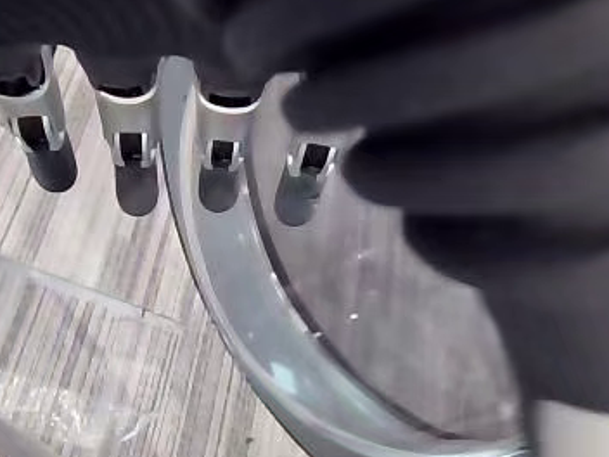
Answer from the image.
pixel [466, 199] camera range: 6.8 centimetres.
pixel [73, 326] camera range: 53.8 centimetres.
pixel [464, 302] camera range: 27.1 centimetres.
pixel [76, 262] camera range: 57.1 centimetres.
